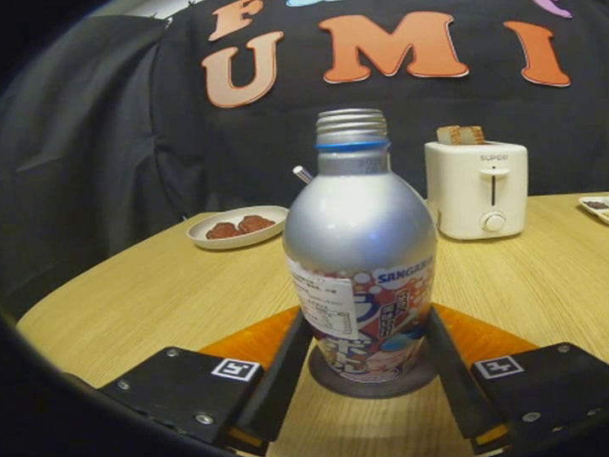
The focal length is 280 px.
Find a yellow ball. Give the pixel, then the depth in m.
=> Not found
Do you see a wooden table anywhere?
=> Yes
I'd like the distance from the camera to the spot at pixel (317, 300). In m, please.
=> 0.113 meters
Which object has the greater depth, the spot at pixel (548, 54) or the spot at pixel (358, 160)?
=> The spot at pixel (548, 54)
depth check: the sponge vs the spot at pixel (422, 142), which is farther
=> No sponge in this image
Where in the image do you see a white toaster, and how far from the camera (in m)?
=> (479, 186), 0.331 meters
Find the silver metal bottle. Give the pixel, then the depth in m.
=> (359, 238), 0.095 meters
